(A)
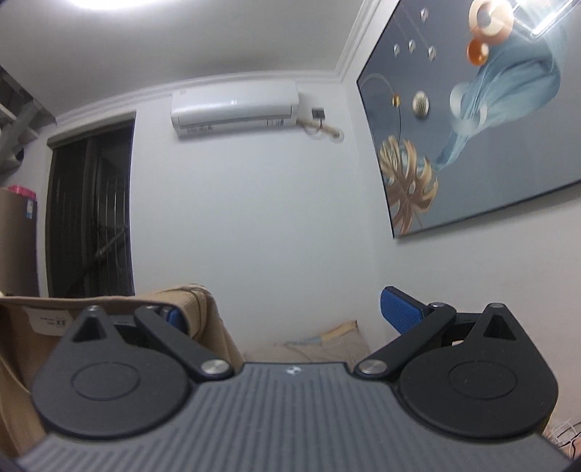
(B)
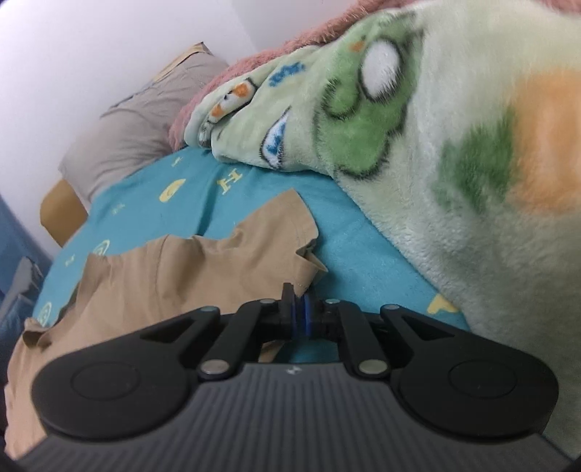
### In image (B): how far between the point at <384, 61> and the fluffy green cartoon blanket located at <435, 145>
0.105 m

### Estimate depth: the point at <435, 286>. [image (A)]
1.074 m

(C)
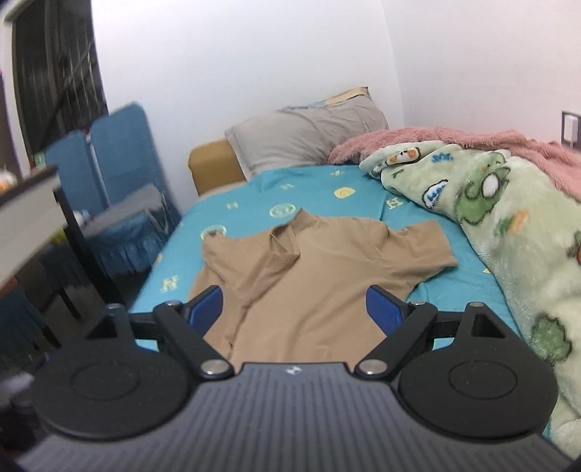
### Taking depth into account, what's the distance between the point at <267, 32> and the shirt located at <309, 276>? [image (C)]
1.200 m

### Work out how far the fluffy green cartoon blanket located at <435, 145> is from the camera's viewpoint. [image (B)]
0.107 m

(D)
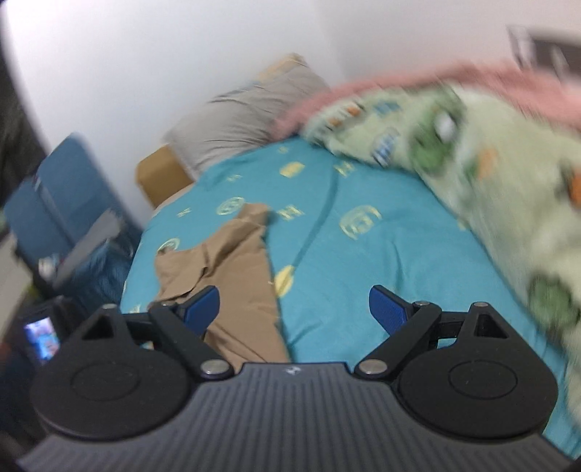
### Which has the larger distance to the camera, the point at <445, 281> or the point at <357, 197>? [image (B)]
the point at <357, 197>

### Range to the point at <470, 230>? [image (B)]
0.090 m

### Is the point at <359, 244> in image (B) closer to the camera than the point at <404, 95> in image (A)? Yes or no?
yes

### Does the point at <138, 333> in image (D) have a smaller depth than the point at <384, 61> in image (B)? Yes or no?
yes

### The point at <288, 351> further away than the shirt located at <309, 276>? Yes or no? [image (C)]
no

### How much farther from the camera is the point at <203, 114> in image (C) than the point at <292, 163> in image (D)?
0.415 m

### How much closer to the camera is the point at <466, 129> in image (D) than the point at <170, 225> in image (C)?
0.865 m

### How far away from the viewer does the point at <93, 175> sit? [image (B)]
0.670 m

